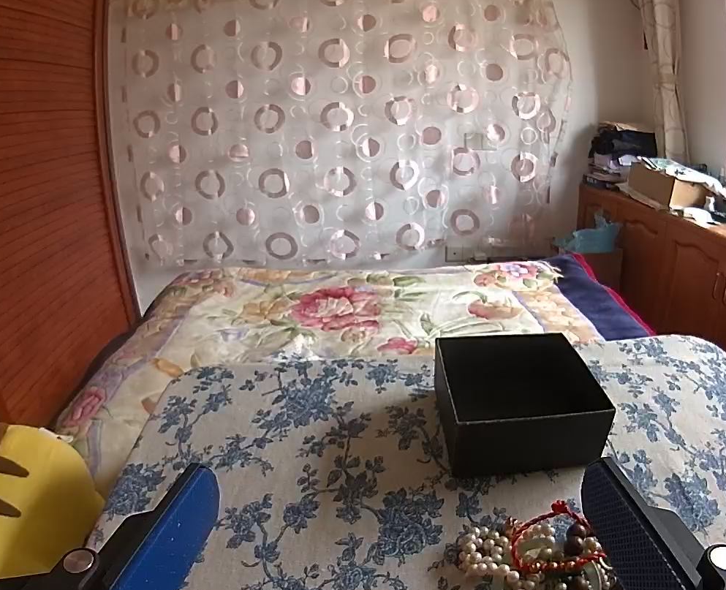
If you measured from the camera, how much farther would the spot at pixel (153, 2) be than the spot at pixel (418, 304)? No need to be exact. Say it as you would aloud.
Forty-one centimetres.

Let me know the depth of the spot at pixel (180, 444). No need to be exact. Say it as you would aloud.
Thirty-seven centimetres.

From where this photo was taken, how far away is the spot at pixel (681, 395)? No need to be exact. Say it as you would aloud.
Thirty-eight centimetres.

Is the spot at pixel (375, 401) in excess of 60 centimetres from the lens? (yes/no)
No.

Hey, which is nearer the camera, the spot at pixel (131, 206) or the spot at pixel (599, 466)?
The spot at pixel (599, 466).

